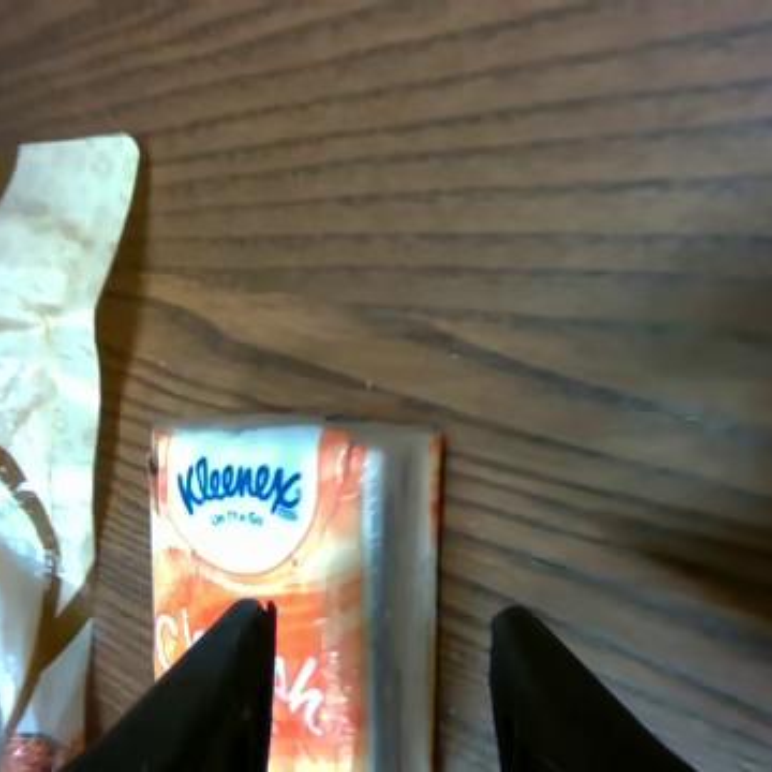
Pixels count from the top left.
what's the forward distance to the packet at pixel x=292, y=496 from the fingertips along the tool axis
Approx. 0.023 metres.

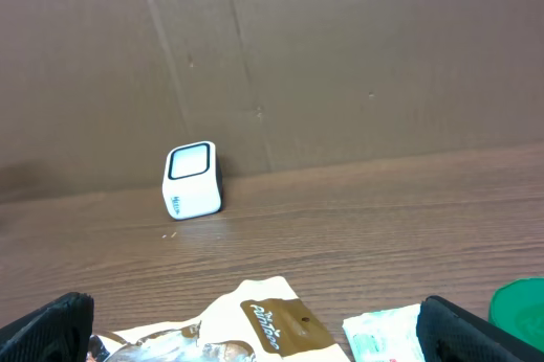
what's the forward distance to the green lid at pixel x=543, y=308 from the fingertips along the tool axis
Approx. 0.070 metres.

